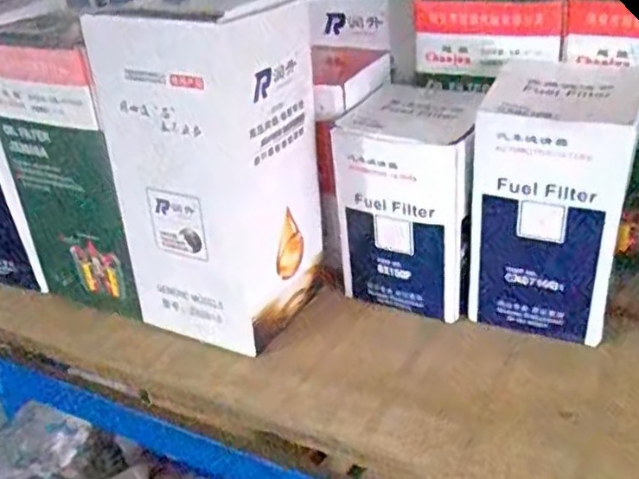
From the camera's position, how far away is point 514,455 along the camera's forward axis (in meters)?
0.37

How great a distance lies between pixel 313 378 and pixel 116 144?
0.19 m

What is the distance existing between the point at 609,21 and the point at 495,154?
0.12 m

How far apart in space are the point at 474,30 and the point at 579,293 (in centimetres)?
18.3

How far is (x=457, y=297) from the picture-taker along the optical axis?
1.523 feet

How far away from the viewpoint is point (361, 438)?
38.5 cm

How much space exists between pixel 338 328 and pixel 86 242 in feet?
0.61

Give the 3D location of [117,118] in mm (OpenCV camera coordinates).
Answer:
(-121, -73, 413)

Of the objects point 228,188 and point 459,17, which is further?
point 459,17

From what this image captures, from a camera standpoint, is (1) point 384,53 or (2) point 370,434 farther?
(1) point 384,53

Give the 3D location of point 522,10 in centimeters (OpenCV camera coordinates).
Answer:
(13.1, -14.7, 44.0)

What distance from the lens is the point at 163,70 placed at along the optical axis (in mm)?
384

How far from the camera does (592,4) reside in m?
0.42

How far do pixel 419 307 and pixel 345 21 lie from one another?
220 mm

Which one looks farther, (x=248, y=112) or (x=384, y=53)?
(x=384, y=53)

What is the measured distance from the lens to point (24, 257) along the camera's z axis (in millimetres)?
545

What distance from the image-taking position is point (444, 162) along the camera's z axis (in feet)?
1.34

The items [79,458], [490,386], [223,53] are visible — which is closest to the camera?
[223,53]

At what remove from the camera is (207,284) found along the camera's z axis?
0.44 meters

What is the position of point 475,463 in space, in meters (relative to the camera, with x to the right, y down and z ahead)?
(0.083, 0.120, 0.367)

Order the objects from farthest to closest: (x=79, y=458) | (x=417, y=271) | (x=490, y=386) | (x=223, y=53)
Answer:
(x=79, y=458), (x=417, y=271), (x=490, y=386), (x=223, y=53)

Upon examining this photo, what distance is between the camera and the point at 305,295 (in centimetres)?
49.2

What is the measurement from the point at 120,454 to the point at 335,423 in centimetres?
64.9
